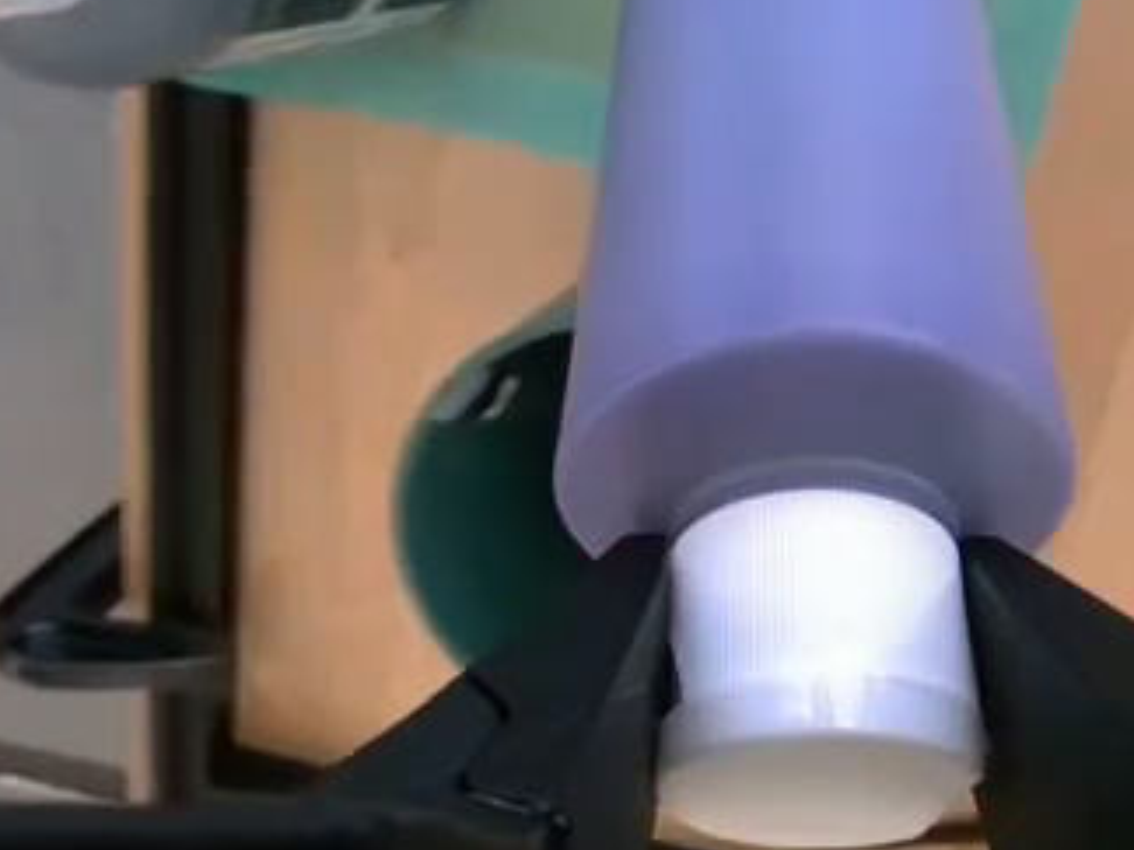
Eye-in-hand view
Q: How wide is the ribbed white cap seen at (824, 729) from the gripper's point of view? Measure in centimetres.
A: roughly 2.3cm
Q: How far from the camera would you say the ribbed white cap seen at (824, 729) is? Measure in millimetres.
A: 83mm or so.
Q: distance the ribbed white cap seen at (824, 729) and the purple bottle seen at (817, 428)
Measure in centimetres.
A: I get 2.7cm.
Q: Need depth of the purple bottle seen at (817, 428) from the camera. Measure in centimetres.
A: The depth is 10.0cm.
